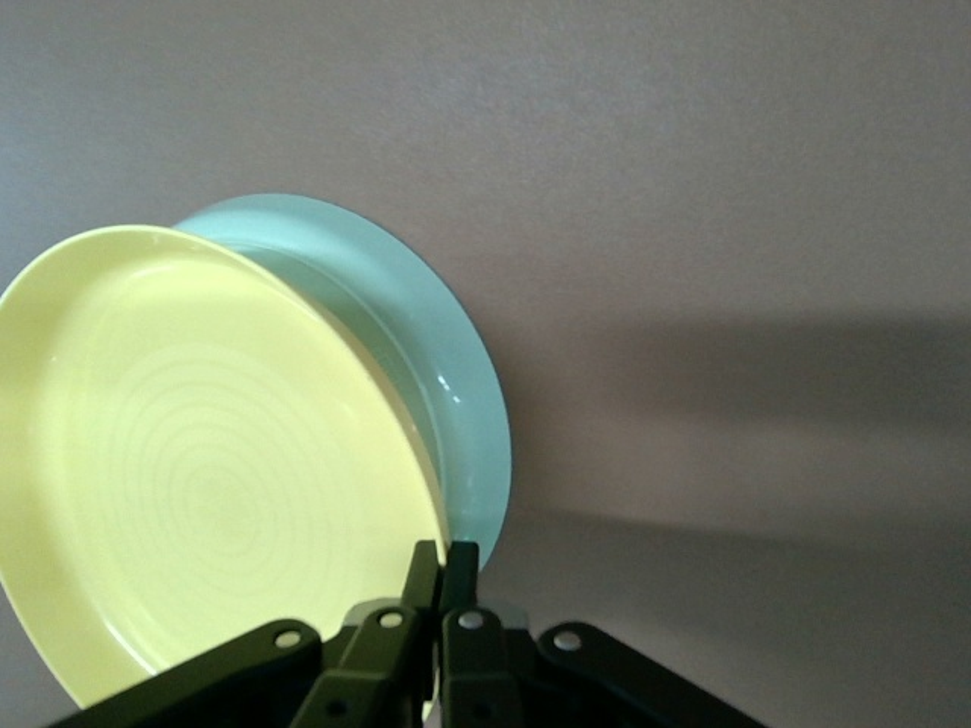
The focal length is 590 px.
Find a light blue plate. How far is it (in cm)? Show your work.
Pixel: (336, 257)
Edge pixels: (257, 196), (511, 482)
Size in the image = √((511 − 257)² + (482 − 196)²) = 383 px
Physical size ≈ 13.8 cm
Depth = focal length × physical size ÷ size in the image = 590 × 13.8 ÷ 383 = 21.3 cm
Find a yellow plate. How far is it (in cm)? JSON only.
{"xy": [217, 473], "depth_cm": 20.2}
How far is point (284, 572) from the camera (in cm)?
20.1
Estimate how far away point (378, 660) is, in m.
0.105
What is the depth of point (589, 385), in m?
0.191
